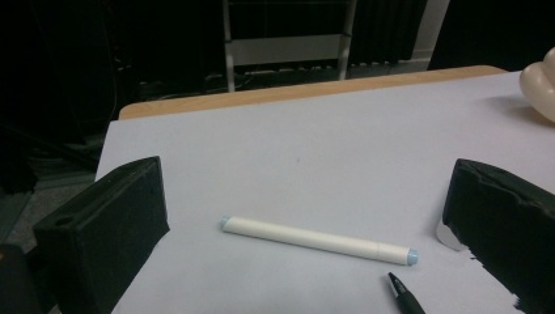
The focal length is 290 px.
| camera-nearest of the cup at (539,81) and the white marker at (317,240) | white marker |
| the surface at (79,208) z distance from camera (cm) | 6.1 |
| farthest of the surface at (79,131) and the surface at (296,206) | surface at (79,131) |
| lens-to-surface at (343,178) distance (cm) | 28.6 |
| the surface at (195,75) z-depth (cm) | 172.7 |
